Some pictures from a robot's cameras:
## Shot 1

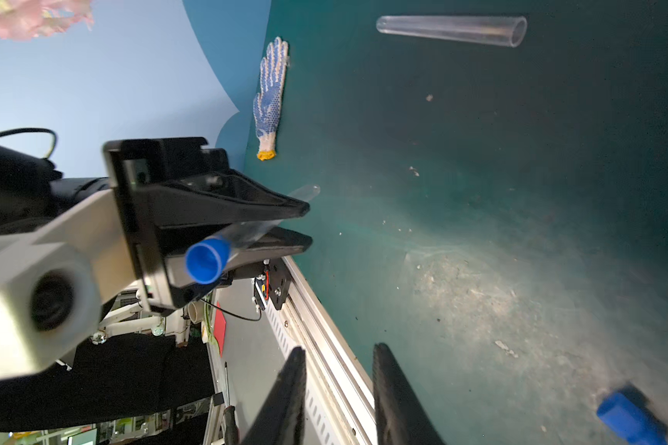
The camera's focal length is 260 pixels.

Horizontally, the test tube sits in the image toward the right.
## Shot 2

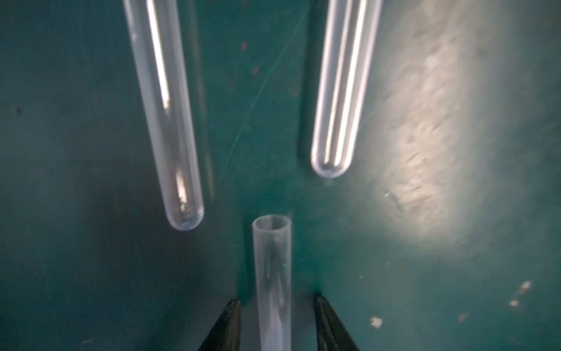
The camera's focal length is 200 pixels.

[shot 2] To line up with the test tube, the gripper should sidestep left.
